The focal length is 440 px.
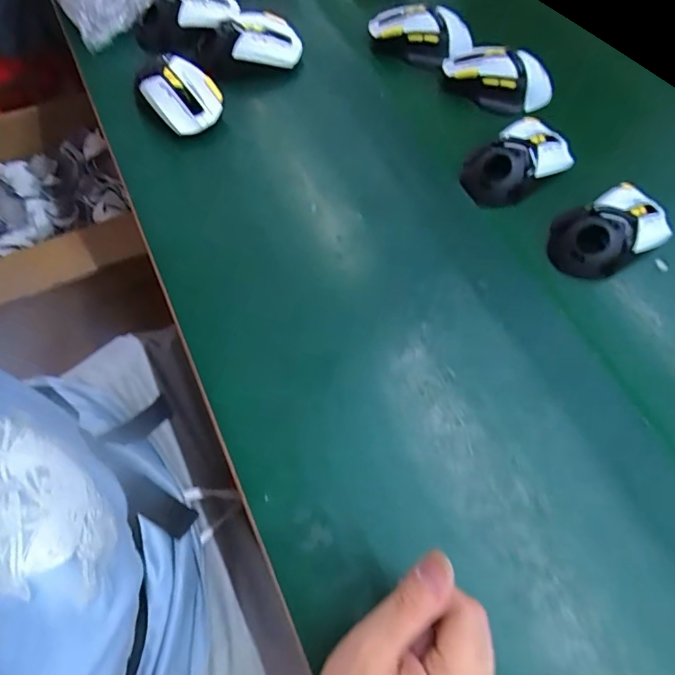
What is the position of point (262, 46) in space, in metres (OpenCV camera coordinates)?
(-0.083, -0.320, 0.488)

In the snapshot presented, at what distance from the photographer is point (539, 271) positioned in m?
0.40

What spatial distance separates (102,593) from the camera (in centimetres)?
26.2

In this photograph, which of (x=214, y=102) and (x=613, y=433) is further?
(x=214, y=102)

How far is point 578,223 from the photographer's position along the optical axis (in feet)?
1.34

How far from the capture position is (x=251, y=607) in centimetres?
38.2

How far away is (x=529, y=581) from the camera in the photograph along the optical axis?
0.30 meters

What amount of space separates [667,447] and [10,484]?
0.45m

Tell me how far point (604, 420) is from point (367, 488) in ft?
0.64

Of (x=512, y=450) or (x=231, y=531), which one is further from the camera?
(x=231, y=531)

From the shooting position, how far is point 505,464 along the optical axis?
1.093 ft

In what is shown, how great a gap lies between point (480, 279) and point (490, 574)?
0.23m

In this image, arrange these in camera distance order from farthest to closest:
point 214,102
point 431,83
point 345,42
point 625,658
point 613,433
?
point 345,42
point 431,83
point 214,102
point 613,433
point 625,658

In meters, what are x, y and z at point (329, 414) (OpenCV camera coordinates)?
(-0.006, 0.061, 0.354)

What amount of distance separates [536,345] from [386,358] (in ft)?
0.41

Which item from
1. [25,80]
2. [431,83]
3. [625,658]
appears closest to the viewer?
[625,658]

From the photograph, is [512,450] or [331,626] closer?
[331,626]

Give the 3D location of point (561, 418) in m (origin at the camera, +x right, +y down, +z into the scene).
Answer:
(0.176, 0.063, 0.348)

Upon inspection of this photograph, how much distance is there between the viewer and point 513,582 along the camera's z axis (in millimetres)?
299

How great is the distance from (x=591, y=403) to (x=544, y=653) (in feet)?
0.59

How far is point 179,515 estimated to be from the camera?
0.36m

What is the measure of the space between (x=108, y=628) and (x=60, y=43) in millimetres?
1151

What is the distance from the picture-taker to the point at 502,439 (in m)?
0.34
